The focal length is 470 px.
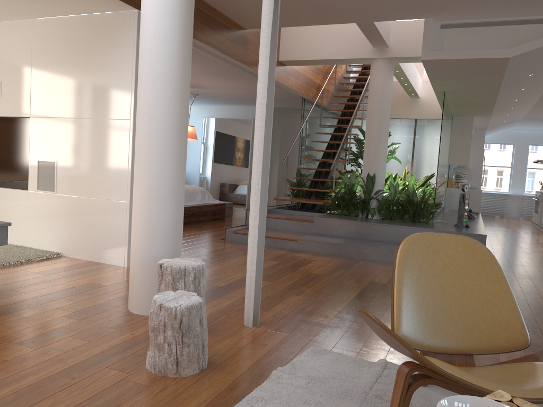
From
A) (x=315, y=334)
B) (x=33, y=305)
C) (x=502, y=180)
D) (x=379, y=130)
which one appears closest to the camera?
(x=315, y=334)

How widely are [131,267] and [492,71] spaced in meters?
4.68

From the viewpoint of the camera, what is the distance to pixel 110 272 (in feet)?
13.2

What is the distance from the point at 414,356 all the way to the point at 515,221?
483 inches

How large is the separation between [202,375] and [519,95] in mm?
7206

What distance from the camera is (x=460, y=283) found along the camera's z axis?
6.58 feet

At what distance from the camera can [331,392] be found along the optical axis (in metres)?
2.08

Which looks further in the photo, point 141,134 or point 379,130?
point 379,130

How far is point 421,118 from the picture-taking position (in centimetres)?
1037

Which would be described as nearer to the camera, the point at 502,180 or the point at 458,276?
the point at 458,276

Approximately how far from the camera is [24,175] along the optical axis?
4774 millimetres

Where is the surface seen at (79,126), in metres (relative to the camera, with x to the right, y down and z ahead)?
(-1.79, -0.72, 4.40)

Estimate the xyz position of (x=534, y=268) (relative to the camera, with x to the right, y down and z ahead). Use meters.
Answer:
(3.08, 0.77, 5.52)

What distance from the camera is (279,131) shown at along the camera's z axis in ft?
36.4

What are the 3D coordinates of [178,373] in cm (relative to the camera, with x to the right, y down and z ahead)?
(-42, 78, 215)

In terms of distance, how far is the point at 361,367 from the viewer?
7.81 feet

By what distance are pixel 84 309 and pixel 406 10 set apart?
421cm

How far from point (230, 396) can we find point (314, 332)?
97cm

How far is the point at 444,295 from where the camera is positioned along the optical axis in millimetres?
1981

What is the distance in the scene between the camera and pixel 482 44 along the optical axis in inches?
198

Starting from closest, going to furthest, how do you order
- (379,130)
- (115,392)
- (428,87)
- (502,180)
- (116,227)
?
(115,392) → (116,227) → (379,130) → (428,87) → (502,180)

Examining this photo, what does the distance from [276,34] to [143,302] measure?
1.85 metres

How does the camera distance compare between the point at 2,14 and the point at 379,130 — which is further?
the point at 379,130
